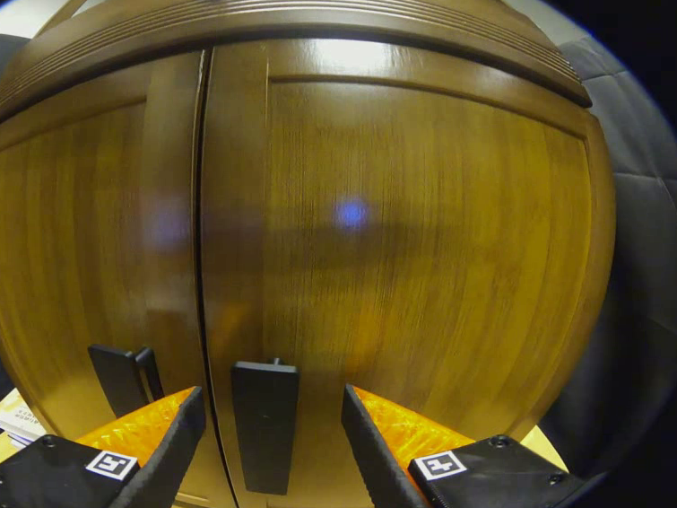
Does the spot at [297, 261] sit beyond the 8 centimetres mark from the camera? Reply YES or NO.
Answer:
YES.
How far away from the viewer does the spot at [240, 215] sit (centimetres)?
Answer:
Around 12.7 centimetres.
Tell me if the spot at [325, 91] is beyond 26 centimetres from the camera. Reply YES or NO.
Answer:
NO.
Compute the depth of the spot at [93, 109] in camera coordinates. (Unit: centimetres)
Answer:
Around 10.6 centimetres.
Compute the depth of the spot at [162, 191] in camera coordinates. (Unit: centimetres)
Answer:
Around 12.2 centimetres.
Can you tell how far the spot at [198, 200] is from the camera (centimetres)?
Answer:
Around 12.5 centimetres.
Measure the spot at [297, 261] to the spot at [93, 109], straight line. (Unit: centimetres)
Answer:
Around 16.6 centimetres.
Tell me if the spot at [420, 116] is nearer to the camera than 6 centimetres. Reply YES or NO.
Answer:
NO.
